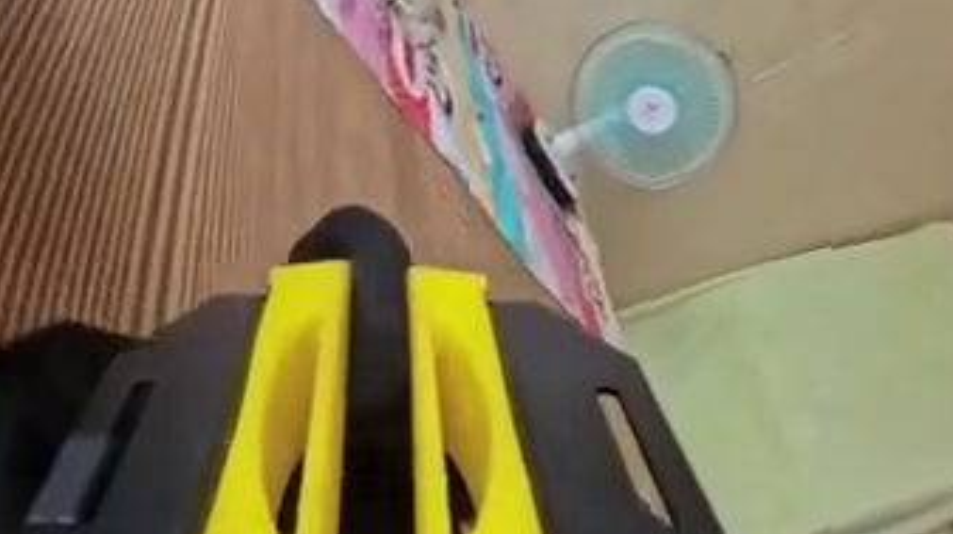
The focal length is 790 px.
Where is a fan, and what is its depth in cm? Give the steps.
Pixel: (649, 108)
Edges: (571, 84), (732, 130)
Size in the image = √((732 - 571)² + (130 - 84)²) = 167 px
Real size ≈ 47.5 cm
Distance = focal length · real size / size in the image = 790 · 47.5 / 167 = 224.7 cm
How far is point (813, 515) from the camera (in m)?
2.64
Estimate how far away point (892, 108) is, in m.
2.62
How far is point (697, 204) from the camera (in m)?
2.92
